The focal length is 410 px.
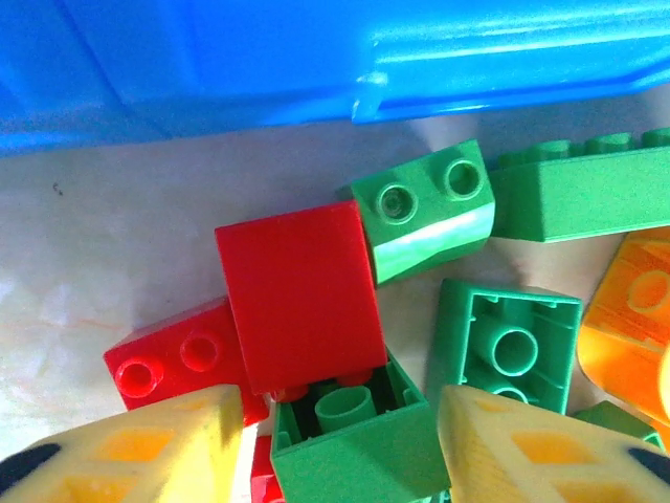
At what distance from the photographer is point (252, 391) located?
92mm

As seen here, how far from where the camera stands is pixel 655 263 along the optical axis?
11.9 centimetres

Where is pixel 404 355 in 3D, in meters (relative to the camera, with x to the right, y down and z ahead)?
(0.022, 0.032, 0.127)

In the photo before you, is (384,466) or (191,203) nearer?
(384,466)

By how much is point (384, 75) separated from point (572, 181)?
55 millimetres

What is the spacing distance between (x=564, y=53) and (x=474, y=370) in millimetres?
77

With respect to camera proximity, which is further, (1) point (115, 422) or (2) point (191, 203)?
(2) point (191, 203)

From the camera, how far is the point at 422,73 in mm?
74

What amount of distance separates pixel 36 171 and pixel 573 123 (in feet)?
0.517

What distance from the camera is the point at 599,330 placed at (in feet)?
0.405

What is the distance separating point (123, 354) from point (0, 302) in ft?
0.153

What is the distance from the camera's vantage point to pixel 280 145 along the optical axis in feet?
0.386

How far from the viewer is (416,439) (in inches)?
3.11

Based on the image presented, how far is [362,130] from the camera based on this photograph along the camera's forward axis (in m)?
0.120

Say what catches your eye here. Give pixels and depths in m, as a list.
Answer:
- upturned green brick (356,456): 0.078 m

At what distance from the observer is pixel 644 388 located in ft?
0.367

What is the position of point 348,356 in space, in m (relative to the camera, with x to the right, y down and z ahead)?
(0.003, 0.024, 0.093)

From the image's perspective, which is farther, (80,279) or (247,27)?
(80,279)
